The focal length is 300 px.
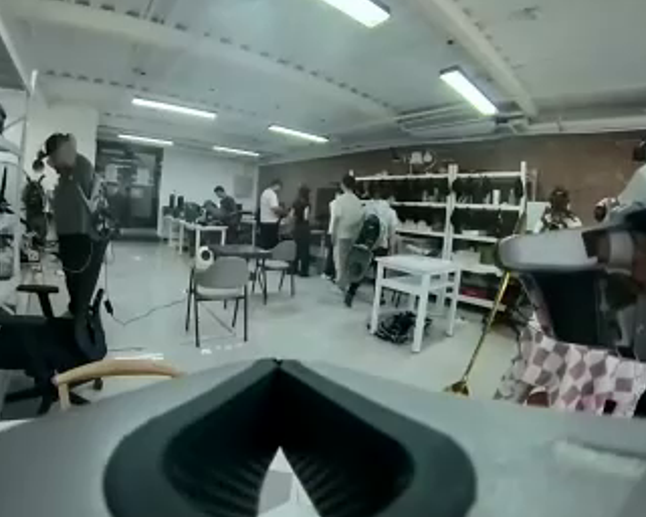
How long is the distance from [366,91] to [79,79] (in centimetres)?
412.1

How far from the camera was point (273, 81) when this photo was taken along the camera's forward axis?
3.465 metres

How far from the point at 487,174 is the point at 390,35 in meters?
2.282

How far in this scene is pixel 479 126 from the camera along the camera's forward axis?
389.8 centimetres

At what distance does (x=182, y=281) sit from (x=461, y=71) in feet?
13.308

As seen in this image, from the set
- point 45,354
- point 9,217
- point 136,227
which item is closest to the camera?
point 45,354

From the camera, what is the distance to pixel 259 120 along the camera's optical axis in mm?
4594

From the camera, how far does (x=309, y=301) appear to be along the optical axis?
12.810 feet

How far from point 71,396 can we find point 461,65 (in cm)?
420.6

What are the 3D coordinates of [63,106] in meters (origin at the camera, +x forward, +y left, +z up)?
(3.330, 4.029, 2.296)

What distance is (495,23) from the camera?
6.508 ft

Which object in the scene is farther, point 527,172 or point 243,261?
point 527,172

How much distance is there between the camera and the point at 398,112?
4.382 metres

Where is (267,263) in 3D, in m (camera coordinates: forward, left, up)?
(4.025, 0.732, -0.076)

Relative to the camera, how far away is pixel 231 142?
4685mm

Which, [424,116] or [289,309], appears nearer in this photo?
[289,309]

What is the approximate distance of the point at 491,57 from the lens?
2337 mm

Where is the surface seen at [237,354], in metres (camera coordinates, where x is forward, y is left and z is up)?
(2.320, 0.651, -0.767)

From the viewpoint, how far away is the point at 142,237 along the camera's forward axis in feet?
15.278

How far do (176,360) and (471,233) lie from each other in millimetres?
3744

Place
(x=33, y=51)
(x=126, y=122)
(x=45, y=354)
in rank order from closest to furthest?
(x=45, y=354), (x=33, y=51), (x=126, y=122)

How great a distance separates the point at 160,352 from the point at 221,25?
9.585 ft

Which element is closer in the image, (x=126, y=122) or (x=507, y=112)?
(x=507, y=112)
